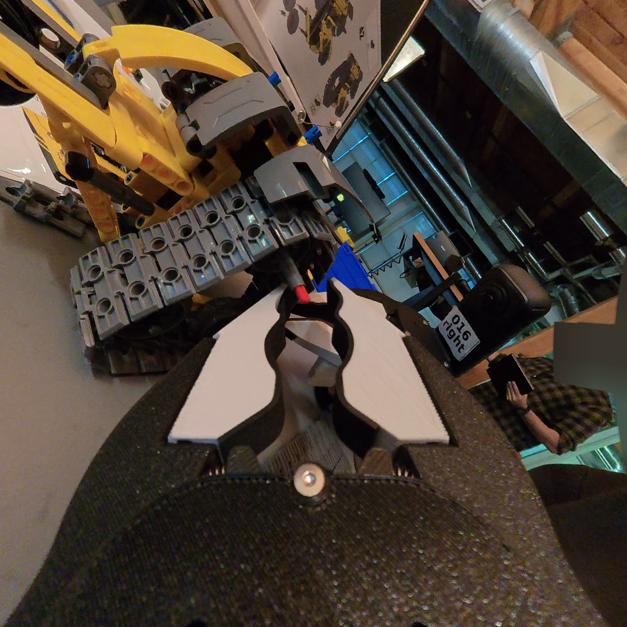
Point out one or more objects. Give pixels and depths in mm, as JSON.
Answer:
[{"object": "small red-tipped pin", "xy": [300, 292], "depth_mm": 115}, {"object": "checked shirt", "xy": [559, 407], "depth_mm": 1450}, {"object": "instruction sheet", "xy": [326, 51], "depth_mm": 279}]

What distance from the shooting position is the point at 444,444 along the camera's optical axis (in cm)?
6.3

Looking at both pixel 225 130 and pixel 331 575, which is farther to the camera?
pixel 225 130

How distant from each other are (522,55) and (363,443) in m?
3.314

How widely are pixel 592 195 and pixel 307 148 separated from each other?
315.4 cm

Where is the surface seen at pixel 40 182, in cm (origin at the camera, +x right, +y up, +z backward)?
(-14.1, 6.8, -13.6)

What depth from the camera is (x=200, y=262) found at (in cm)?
10.1

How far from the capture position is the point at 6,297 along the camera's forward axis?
0.323 ft

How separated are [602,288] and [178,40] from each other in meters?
4.549

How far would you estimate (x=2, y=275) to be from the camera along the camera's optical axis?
10.1 centimetres

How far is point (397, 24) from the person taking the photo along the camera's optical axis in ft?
1.105

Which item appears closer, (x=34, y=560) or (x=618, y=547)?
(x=34, y=560)

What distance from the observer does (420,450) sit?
6.2 centimetres

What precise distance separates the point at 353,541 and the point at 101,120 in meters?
0.127

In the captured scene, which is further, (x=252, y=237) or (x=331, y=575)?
(x=252, y=237)

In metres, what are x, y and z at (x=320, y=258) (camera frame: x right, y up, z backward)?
(0.004, 0.027, -0.129)

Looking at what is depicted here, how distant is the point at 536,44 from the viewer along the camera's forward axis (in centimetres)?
204.1

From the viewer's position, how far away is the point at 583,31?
2.389 m
